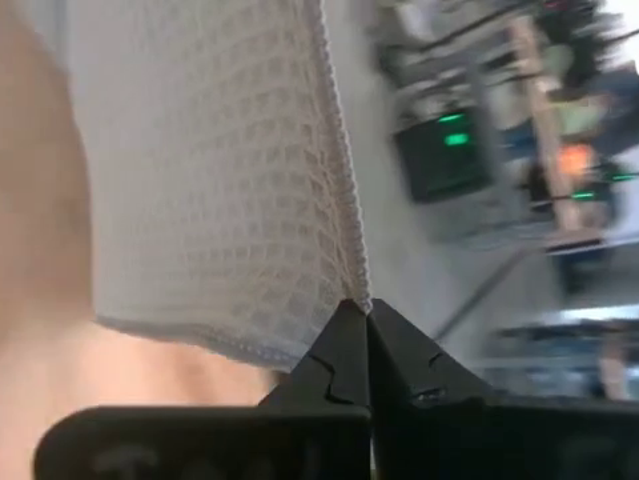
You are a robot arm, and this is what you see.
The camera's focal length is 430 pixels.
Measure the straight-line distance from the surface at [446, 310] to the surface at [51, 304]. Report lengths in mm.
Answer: The distance is about 2837 millimeters.
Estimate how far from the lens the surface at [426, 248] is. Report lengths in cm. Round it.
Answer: 282 centimeters, roughly.
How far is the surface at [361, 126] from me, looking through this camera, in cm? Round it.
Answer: The camera is 247 centimeters from the surface at [361, 126].
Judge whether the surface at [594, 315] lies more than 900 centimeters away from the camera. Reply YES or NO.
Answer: NO.
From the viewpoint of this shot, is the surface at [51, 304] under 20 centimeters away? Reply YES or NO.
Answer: NO.
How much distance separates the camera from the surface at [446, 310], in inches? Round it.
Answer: The surface at [446, 310] sits about 114 inches away.
